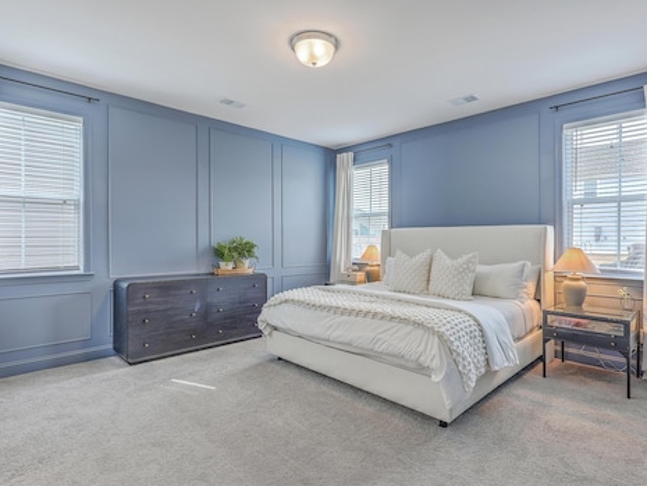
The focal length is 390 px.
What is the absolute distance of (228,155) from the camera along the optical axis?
5.08 metres

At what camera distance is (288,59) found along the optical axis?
3.25 metres

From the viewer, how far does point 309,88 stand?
12.8ft

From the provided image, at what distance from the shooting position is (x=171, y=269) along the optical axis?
4619 mm

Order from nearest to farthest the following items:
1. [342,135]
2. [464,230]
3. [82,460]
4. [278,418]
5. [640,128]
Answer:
[82,460] → [278,418] → [640,128] → [464,230] → [342,135]

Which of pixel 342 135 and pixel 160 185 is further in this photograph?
pixel 342 135

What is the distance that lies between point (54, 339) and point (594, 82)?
5.65 m

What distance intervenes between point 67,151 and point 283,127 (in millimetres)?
2454

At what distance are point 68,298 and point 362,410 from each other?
3.02 metres

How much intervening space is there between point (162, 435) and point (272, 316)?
1.52 m

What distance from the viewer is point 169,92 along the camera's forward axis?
407 centimetres

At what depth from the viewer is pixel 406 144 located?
17.4 ft

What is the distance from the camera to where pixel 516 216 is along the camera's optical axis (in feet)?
13.9

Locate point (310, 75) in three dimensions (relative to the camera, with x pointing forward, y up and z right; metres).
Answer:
(3.60, 1.53, -0.11)

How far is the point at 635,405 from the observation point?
109 inches

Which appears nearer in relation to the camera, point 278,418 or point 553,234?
point 278,418

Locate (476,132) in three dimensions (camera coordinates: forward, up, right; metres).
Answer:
(4.57, 1.30, 1.81)

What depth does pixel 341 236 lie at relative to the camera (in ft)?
19.6

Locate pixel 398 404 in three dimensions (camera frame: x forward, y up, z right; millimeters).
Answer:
(2833, -1162, 545)

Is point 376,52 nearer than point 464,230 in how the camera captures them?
Yes

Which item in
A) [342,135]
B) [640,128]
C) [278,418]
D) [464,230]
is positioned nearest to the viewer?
[278,418]

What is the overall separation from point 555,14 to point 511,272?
2.14m

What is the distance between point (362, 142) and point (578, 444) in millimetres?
4614
